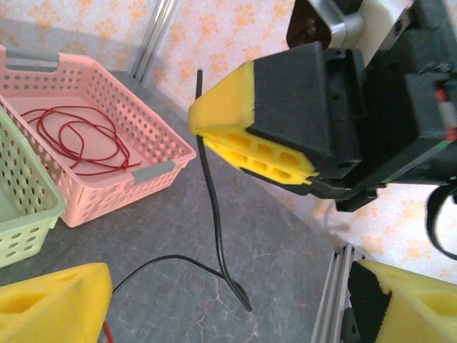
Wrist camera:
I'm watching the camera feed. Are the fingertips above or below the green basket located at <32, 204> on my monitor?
below
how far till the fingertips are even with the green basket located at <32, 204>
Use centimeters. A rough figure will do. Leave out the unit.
18
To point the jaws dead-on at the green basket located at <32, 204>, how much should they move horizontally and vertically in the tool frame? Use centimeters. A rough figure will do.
left by 21, then down by 9
